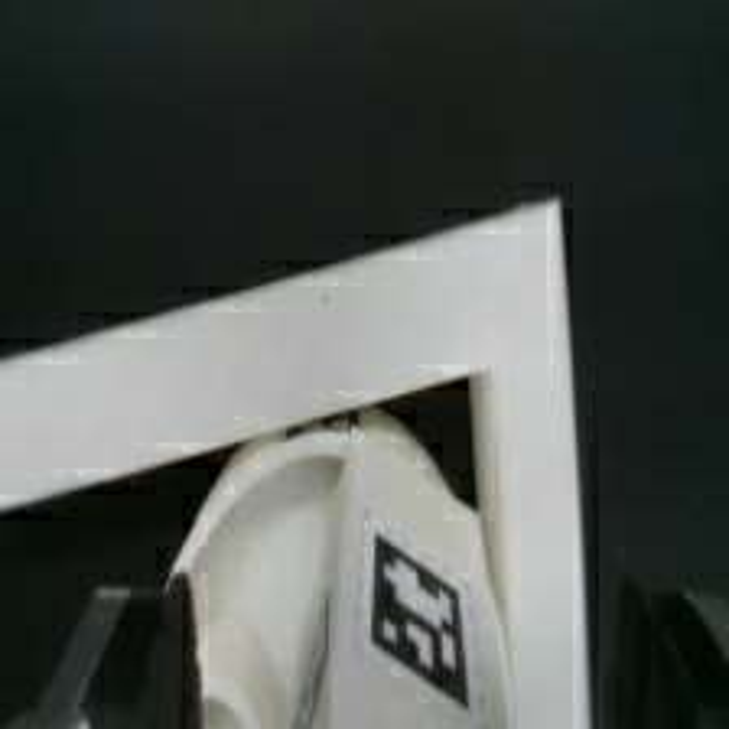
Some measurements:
**Question:** how far away is point (x=47, y=571) from the camera in this shot
Roughly is fine. Reply in plain English.
**Answer:** 16 cm or so.

**Question:** Order point (x=440, y=128) and point (x=346, y=626) by distance to the camera: which is closest? Reply in plain English.
**Answer:** Point (x=346, y=626).

**Question:** What's the range from the camera to point (x=167, y=493)? Roughly is fine. Reply in plain English.
**Answer:** 16 cm.

**Question:** Now find how far point (x=652, y=349) is from point (x=47, y=571). Roughly is fine. Reply in plain English.
**Answer:** Estimated: 19 cm.

